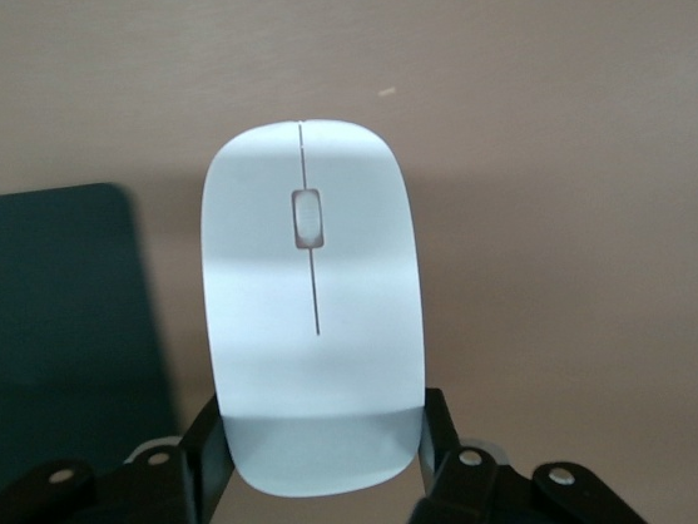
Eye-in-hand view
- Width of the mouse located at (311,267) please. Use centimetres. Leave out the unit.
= 5.7
